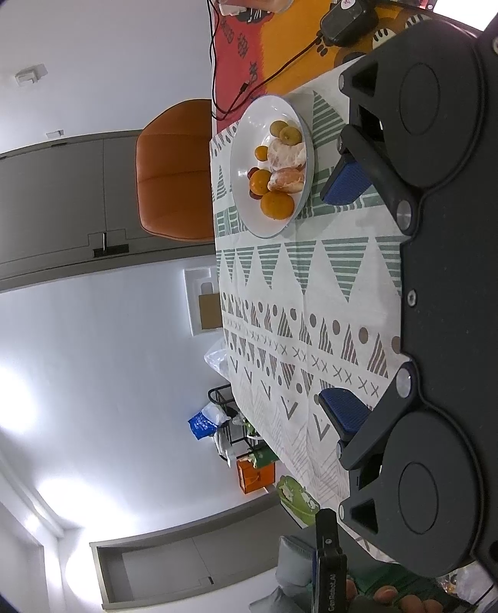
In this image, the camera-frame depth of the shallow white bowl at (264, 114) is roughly 34.9 cm.
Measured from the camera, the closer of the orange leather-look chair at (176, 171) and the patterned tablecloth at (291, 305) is the patterned tablecloth.
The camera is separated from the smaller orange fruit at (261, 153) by 38.3 cm.
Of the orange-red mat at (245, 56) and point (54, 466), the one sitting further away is point (54, 466).
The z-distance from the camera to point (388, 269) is 25.8 cm.
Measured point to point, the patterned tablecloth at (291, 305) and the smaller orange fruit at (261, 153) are 23.3 cm apart.
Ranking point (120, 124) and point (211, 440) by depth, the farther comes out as point (211, 440).
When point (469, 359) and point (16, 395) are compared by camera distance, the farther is point (16, 395).
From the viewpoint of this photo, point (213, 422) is 195.6 cm away.
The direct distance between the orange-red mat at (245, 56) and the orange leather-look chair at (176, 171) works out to 50.4 cm.
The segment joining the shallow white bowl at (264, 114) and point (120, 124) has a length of 151.5 cm.
